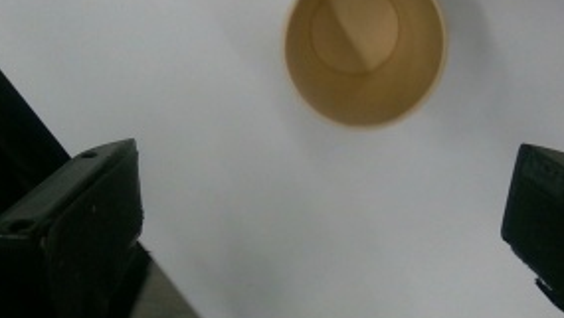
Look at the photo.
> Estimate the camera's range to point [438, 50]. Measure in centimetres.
approximately 18.9 centimeters
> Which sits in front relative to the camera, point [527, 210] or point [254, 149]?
point [527, 210]
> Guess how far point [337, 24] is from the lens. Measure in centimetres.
approximately 25.9 centimeters
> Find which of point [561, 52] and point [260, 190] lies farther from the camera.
point [260, 190]
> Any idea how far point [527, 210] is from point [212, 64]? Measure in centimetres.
approximately 22.8 centimeters
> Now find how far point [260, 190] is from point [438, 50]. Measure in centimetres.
approximately 16.9 centimeters
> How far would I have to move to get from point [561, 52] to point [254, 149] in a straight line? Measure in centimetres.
approximately 20.0 centimeters
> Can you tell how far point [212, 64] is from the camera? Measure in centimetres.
approximately 28.1 centimeters
